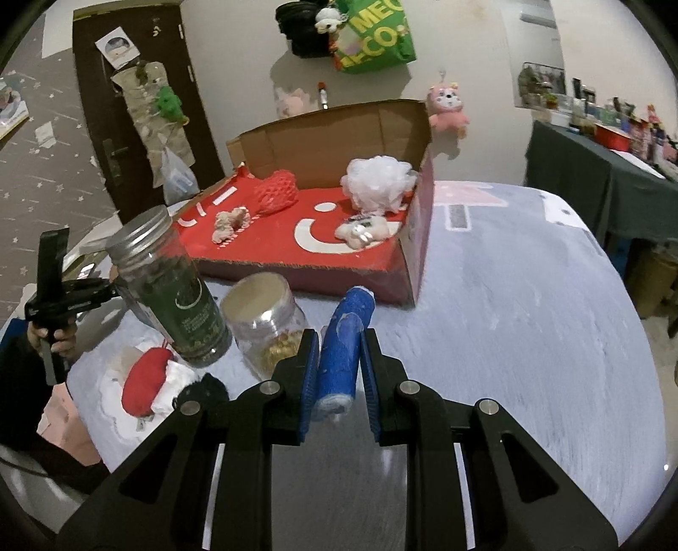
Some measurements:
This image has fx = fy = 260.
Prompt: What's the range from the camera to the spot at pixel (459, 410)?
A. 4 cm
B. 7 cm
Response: B.

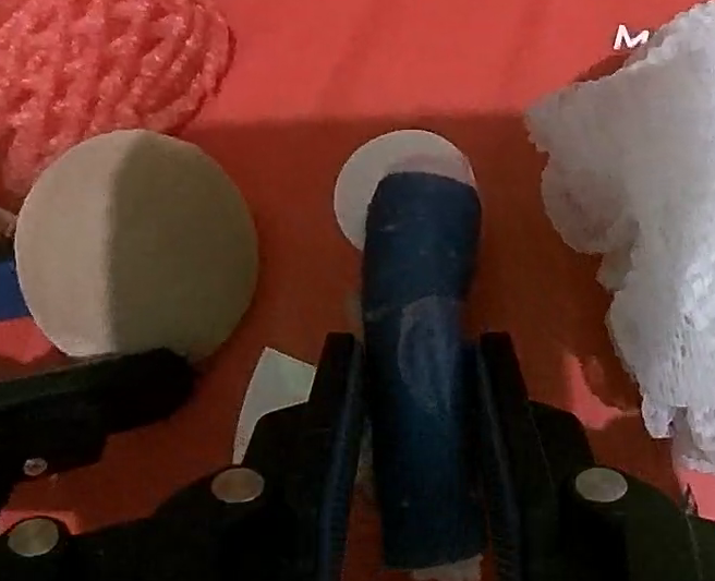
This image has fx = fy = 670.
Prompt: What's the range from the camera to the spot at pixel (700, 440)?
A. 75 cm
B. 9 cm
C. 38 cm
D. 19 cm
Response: B.

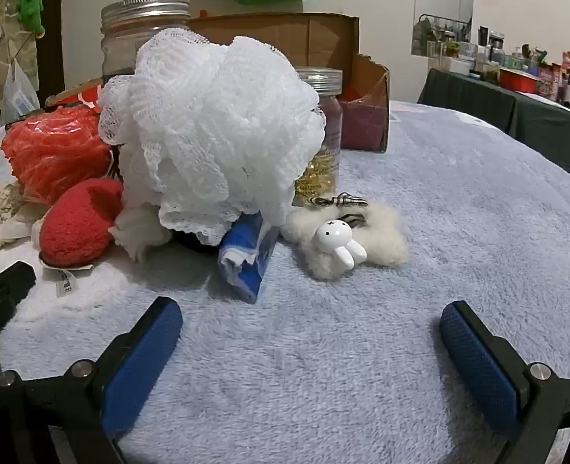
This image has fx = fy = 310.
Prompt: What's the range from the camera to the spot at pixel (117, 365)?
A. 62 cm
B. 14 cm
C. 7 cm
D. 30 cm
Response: C.

